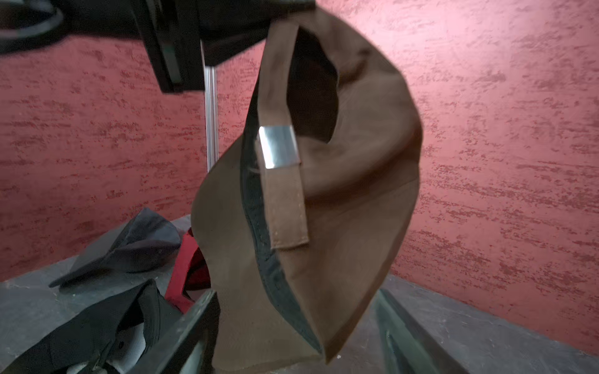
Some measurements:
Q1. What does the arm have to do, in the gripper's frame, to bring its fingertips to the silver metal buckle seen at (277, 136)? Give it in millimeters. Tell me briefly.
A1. About 15 mm left, 57 mm up and 52 mm forward.

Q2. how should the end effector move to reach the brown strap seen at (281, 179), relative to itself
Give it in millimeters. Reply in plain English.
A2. 13 mm left, 40 mm up and 38 mm forward, relative to the hand.

